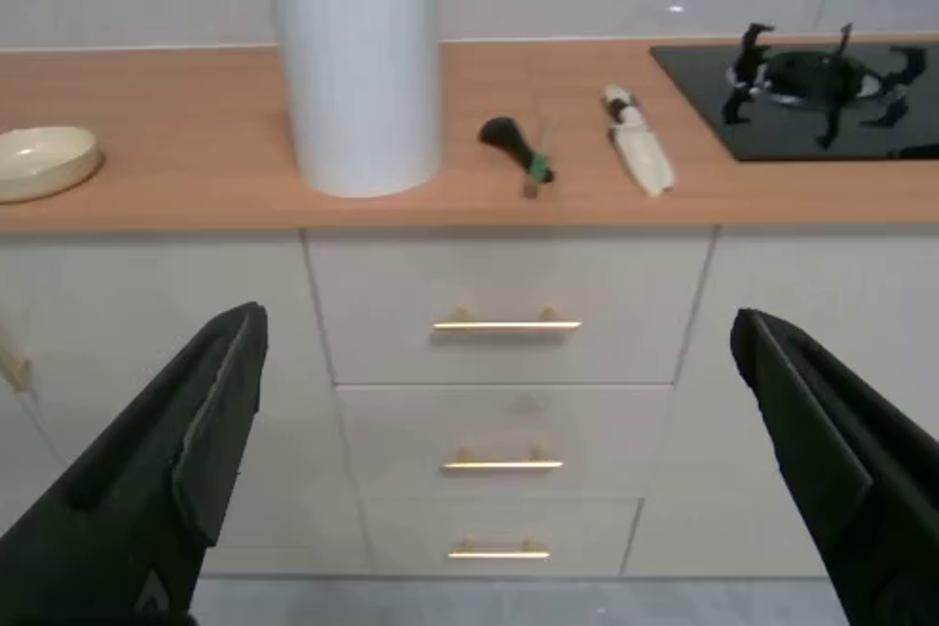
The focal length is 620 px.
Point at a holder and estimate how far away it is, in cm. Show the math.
Position in the image: (359, 93)
Opposite edges: (289, 100), (439, 96)
Span in the image = √((439 - 289)² + (100 - 96)²) = 150 px
Actual span ≈ 12.8 cm
Distance = focal length × actual span / span in the image = 620 × 12.8 / 150 = 52.9 cm
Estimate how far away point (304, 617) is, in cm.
101.1
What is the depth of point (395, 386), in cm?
69.2
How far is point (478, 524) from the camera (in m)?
0.868
